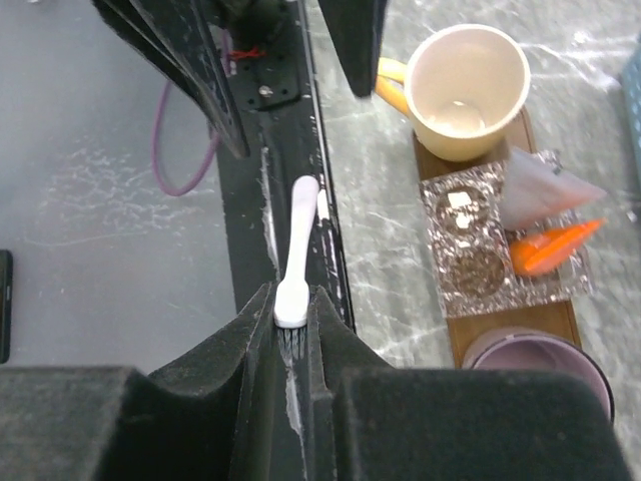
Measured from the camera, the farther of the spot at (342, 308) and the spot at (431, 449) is the spot at (342, 308).
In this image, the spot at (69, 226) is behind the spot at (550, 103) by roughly 0.142 metres.
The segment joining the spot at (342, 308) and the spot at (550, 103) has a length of 0.274 metres.
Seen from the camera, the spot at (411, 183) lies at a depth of 0.431 metres.
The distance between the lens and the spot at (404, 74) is 0.315 metres.
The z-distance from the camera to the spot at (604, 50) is 0.393 metres.
